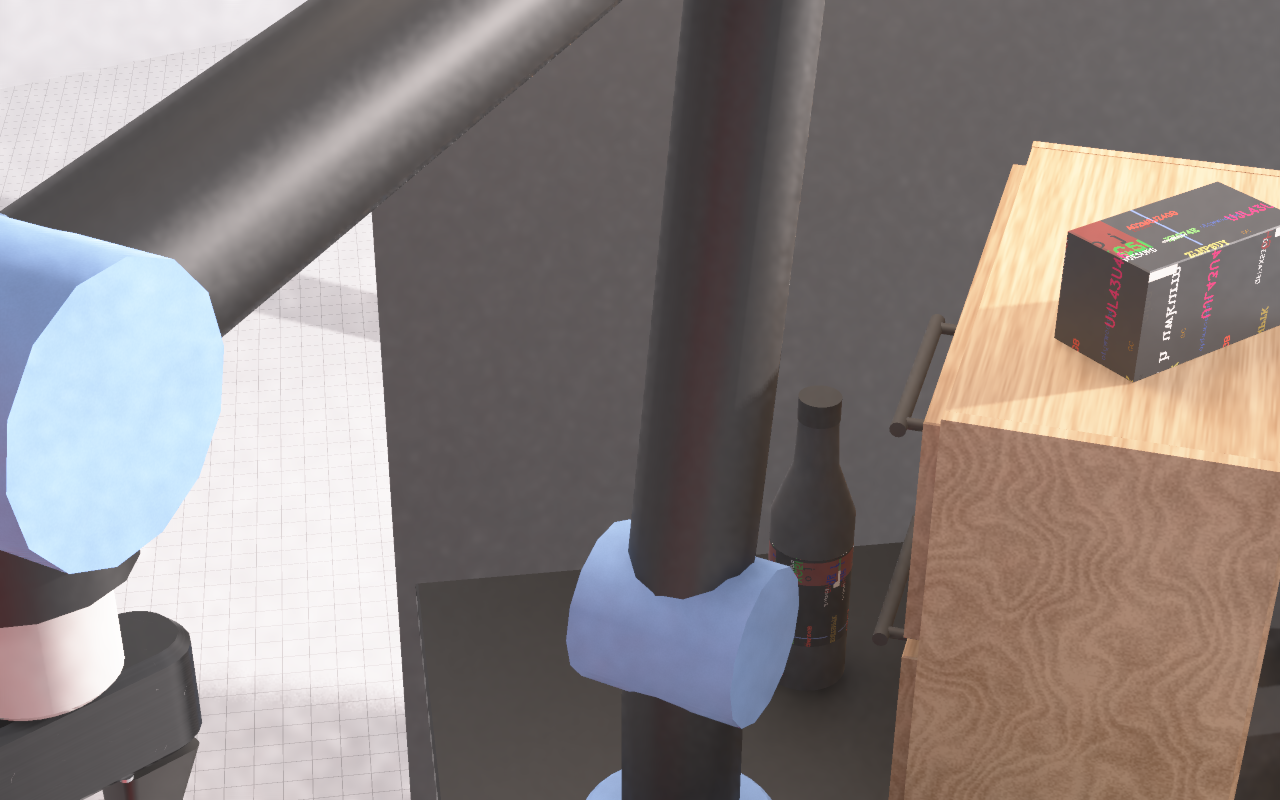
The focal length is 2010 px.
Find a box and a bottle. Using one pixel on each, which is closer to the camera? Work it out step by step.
Box: pixel (1171, 280), depth ≈ 113.6 cm
Bottle: pixel (816, 542), depth ≈ 139.3 cm
Comparison: 113.6 < 139.3
Answer: box
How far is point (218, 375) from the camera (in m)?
0.646
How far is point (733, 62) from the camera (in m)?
1.052
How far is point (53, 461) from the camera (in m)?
0.583
